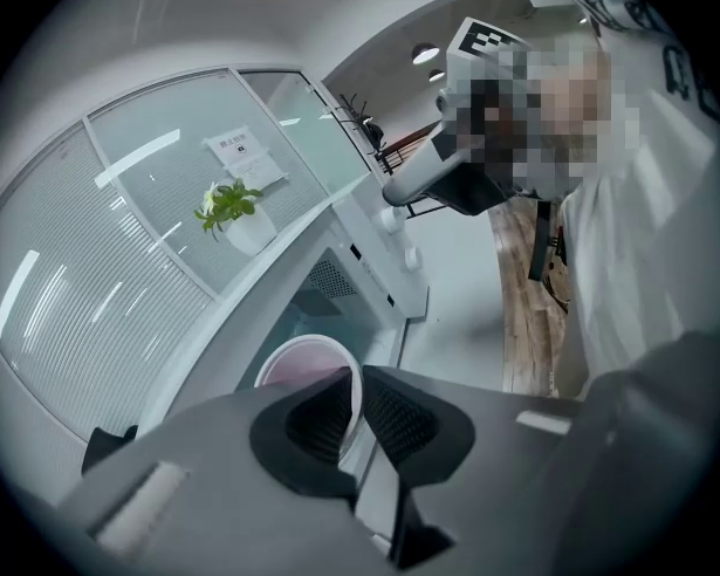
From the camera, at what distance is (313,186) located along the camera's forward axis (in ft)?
4.021

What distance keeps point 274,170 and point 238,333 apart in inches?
50.89

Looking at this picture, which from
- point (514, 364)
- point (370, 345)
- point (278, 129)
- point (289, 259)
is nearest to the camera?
point (289, 259)

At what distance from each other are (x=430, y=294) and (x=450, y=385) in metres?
0.302

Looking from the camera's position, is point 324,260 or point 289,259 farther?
point 324,260

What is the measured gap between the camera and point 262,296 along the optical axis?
0.413 feet

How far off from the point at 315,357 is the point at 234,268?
0.932 metres

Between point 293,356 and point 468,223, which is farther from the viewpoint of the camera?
point 468,223

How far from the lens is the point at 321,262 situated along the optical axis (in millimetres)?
222

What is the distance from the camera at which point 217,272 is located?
734mm

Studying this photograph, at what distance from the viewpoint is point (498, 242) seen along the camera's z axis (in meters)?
1.268

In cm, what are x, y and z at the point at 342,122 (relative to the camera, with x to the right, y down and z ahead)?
(-19.7, -189.9, 155.3)

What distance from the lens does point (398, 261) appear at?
0.825 ft

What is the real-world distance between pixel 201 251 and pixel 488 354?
1099 mm

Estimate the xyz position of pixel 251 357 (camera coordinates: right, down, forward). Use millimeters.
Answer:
(-79, 51, 112)

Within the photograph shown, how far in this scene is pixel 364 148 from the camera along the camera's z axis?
5.816ft

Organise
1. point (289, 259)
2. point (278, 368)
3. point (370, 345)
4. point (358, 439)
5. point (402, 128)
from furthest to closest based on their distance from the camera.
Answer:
point (402, 128) → point (370, 345) → point (358, 439) → point (289, 259) → point (278, 368)

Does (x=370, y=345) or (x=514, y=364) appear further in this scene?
(x=514, y=364)

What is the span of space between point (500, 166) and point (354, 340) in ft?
1.067

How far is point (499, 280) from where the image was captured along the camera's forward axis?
0.279m

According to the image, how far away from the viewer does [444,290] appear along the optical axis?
0.342 metres

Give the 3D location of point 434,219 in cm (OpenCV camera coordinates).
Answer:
(25.3, -23.0, 54.4)

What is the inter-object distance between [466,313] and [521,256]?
1320 mm
